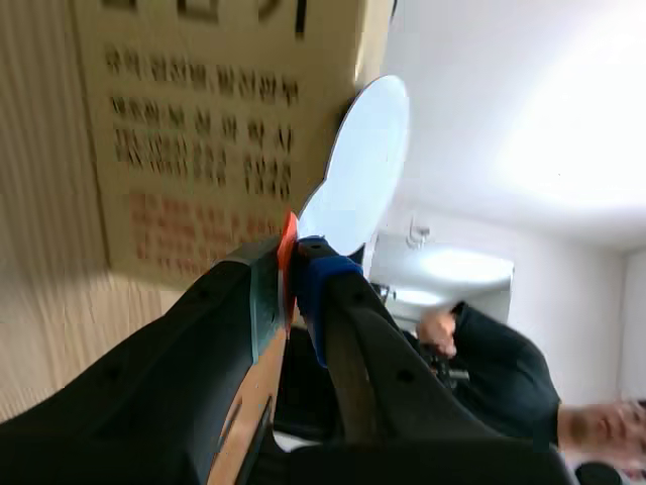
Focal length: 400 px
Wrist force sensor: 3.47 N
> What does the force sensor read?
The wrist force sensor reads 3.47 N.
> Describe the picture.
A dark gripper with red and blue parts at its tip is near a flat, white, rounded object, beside a panel of Korean text on a wood-grain surface, with a person in black in a white room at the lower right.
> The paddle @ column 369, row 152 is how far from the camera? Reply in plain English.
0.16 m, roughly.
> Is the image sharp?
No, it's rather blurry, and the printed text is smeared.
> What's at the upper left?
It's a beige sign or panel with Korean text printed on it.
